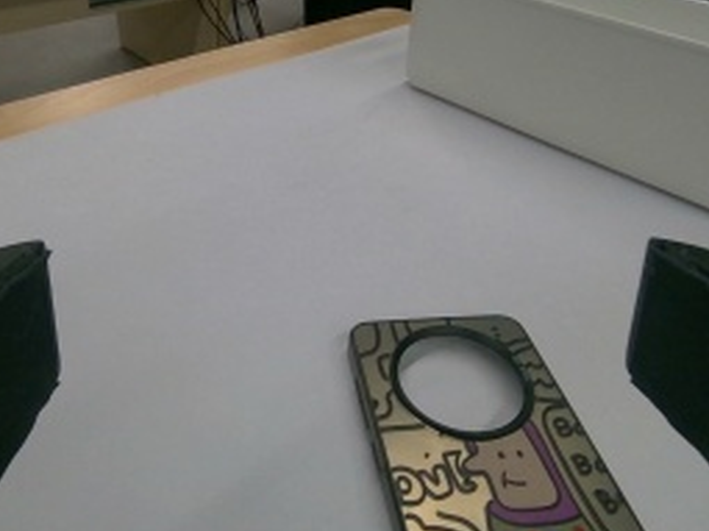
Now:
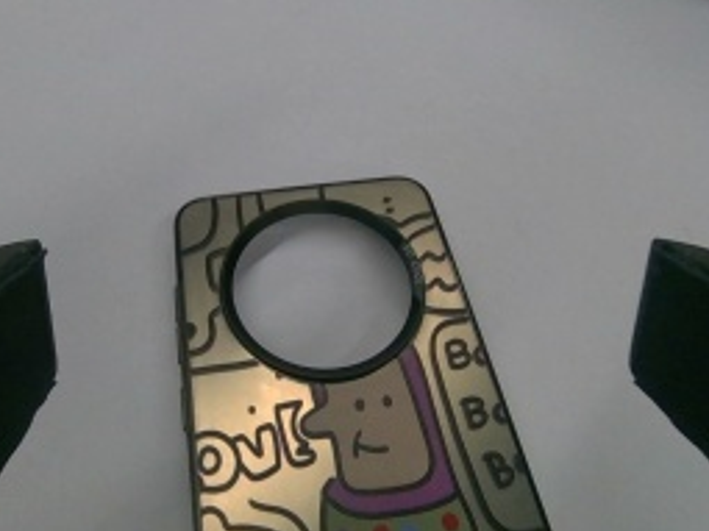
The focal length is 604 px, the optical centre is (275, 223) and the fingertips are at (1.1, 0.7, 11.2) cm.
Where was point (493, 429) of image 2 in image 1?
[597, 476]
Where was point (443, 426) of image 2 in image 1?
[562, 472]
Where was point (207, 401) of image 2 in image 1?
[395, 448]
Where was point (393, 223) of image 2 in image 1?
[502, 344]
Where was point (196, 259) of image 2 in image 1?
[370, 360]
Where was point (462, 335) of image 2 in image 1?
[564, 415]
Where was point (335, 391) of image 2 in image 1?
[482, 446]
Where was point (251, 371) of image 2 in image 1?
[421, 431]
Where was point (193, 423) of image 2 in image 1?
[388, 463]
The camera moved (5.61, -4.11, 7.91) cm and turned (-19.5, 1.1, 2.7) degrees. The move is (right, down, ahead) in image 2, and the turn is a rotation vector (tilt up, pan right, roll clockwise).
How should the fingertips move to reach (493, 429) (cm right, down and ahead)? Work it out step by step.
Same point in image 1: (597, 476)
Lens distortion: small
Corrected for the turn = (597, 476) rotated by (19.5, -1.1, -2.7) degrees = (566, 242)
Shift in y = 242 - 429 = -187 px
Pixels from centre = 242 - 223 = 19 px
Depth = (focal length · move down - pixels from centre · move ahead) / shift = (604 · (-4.11) - 19 · 7.91) / (-187) = (-2482.44 - 150.29) / (-187) = -2632.73 / (-187) = 14.1 cm
Right of the camera = (x - centre x) · depth / focal length = (493 - 275) · 14.1 / 604 = 5.1 cm
Down from the camera = (y - centre y) · depth / focal length = (429 - 223) · 14.1 / 604 = 4.8 cm
Offset = (right, down, depth) - fingertips = (5.1, 4.8, 14.1) - (1.1, 0.7, 11.2) = (4.0, 4.1, 2.9) cm
Between the fingers? no
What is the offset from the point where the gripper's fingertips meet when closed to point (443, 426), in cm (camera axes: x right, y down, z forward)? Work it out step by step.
Same point in image 1: (562, 472)
Lens distortion: small
Corrected for the turn = (562, 472) rotated by (19.5, -1.1, -2.7) degrees = (534, 241)
Shift in y = 241 - 426 = -185 px
Pixels from centre = 241 - 223 = 18 px
Depth = (focal length · move down - pixels from centre · move ahead) / shift = (604 · (-4.11) - 18 · 7.91) / (-185) = (-2482.44 - 142.38) / (-185) = -2624.82 / (-185) = 14.2 cm
Right of the camera = (x - centre x) · depth / focal length = (443 - 275) · 14.2 / 604 = 3.9 cm
Down from the camera = (y - centre y) · depth / focal length = (426 - 223) · 14.2 / 604 = 4.8 cm
Offset = (right, down, depth) - fingertips = (3.9, 4.8, 14.2) - (1.1, 0.7, 11.2) = (2.8, 4.1, 3.0) cm
Between the fingers? no
